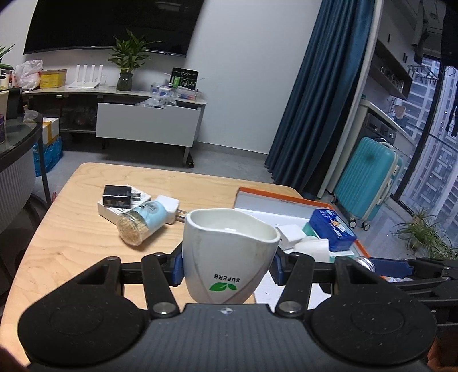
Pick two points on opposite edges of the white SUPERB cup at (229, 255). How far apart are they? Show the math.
Physical size ≈ 4.9 cm
Edge pixels: (182, 254), (273, 257)
Apparent size = √((273 - 182)² + (257 - 254)²) = 91 px
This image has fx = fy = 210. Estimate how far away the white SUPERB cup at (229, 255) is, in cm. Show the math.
Distance from the camera = focal length × physical size / apparent size = 210 × 4.9 / 91 = 11.3 cm
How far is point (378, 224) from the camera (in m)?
1.467
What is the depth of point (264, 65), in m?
1.370
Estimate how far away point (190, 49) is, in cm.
121.2
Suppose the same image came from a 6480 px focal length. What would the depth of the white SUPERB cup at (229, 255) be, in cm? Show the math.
Distance from the camera = focal length × physical size / apparent size = 6480 × 4.9 / 91 = 348.9 cm
